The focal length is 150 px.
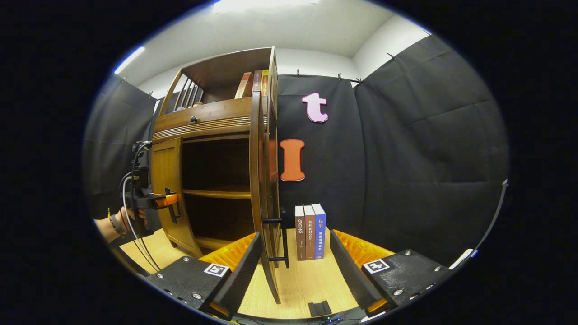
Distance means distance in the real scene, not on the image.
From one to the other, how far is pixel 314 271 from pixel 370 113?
3.902ft

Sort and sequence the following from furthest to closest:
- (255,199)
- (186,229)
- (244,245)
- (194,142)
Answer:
(194,142) → (186,229) → (255,199) → (244,245)

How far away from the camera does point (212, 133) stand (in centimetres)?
45.3

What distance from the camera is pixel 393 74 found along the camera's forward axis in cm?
61.9

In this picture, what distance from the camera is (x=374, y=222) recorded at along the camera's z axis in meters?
0.831

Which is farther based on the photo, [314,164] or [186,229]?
[314,164]

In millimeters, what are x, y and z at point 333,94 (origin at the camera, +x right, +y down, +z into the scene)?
(363, -675, 1022)

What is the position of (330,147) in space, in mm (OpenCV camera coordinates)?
(286, -147, 992)

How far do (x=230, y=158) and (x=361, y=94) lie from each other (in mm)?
1187

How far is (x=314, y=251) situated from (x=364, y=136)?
0.973 m

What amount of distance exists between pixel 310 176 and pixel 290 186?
160mm

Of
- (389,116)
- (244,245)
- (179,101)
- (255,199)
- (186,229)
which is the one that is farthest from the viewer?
(389,116)

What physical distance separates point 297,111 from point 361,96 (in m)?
0.604

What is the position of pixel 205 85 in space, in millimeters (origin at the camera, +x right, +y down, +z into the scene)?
(-622, -678, 772)

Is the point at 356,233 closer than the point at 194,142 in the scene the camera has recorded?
No

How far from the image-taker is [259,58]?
577 mm

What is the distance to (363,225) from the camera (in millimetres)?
922

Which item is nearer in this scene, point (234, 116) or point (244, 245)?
point (244, 245)

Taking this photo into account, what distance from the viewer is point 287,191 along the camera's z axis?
98.4cm

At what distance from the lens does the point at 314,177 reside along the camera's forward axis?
3.233 feet

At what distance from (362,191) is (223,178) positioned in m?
0.954

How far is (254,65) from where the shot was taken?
645 mm

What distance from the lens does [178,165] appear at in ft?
1.109
